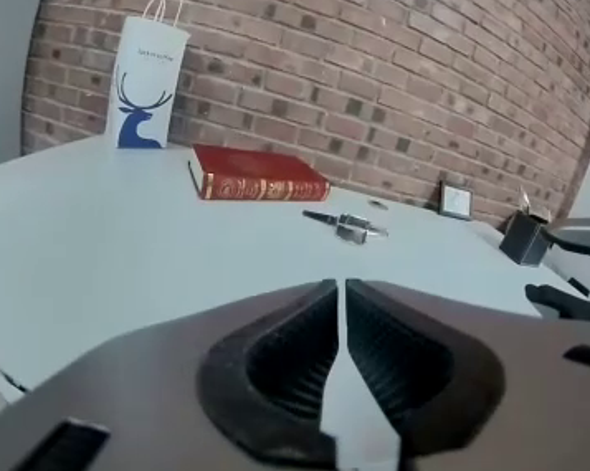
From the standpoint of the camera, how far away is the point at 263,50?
1.626ft

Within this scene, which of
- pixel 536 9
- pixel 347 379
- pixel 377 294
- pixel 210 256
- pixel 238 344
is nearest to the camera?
pixel 238 344

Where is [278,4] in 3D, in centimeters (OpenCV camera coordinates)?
(-6.2, -54.2, 43.4)

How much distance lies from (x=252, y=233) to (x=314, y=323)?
28.6 centimetres

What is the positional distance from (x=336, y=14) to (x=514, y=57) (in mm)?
615

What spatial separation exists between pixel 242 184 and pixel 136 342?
0.373m

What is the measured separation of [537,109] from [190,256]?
1.097m

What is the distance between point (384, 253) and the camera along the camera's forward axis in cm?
41.9

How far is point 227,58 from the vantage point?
1.660 ft

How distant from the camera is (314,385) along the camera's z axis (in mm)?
104

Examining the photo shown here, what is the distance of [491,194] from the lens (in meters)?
0.719

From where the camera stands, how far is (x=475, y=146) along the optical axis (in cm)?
62.7

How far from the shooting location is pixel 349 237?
0.425 meters

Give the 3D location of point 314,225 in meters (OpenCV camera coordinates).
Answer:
(0.034, -0.017, 0.442)

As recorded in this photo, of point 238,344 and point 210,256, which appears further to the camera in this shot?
point 210,256

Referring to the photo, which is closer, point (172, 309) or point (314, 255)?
point (172, 309)

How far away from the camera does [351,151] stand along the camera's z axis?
633 millimetres

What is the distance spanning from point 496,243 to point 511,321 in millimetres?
709

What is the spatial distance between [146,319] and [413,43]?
0.765 m

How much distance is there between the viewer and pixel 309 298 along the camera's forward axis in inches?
3.89

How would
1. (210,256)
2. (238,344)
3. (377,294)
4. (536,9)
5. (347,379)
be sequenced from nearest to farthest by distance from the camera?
(238,344), (377,294), (347,379), (210,256), (536,9)

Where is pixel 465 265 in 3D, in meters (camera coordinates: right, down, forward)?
(0.332, 0.077, 0.441)

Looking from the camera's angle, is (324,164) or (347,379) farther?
(324,164)
